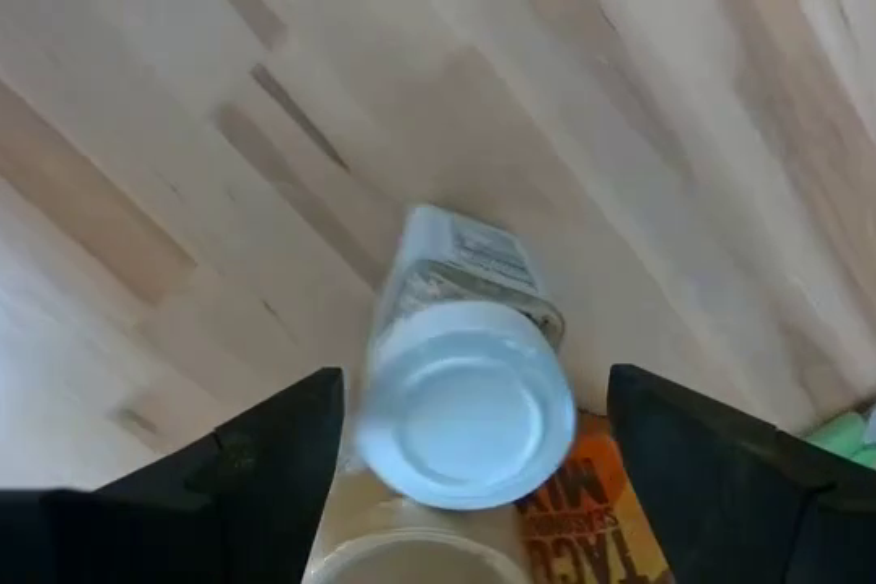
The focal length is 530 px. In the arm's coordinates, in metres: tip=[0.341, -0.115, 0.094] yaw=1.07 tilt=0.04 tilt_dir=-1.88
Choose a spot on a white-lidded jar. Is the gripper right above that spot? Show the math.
White-lidded jar: at (461, 404)
Spot straight below the gripper: (480, 388)
Gap right in the picture: about -0.004 m
Gap up in the picture: about 0.000 m
Picture right, in the arm's axes = (cos(yaw), sin(yaw)) = (cos(1.07), sin(1.07)) = (0.480, 0.877)
Picture up, in the arm's axes = (-sin(yaw), cos(yaw)) = (-0.877, 0.480)
Move = gap right * picture right + gap up * picture up = -0.004 * (0.480, 0.877) + 0.000 * (-0.877, 0.480) = (-0.002, -0.004) m
Target = tip + move = (0.341, -0.115) + (-0.002, -0.004) = (0.339, -0.119) m
Distance to move = sqrt((-0.002)^2 + (-0.004)^2) = 0.004 m
Lined up (within 0.02 m)? 0.004 < 0.02, so yes
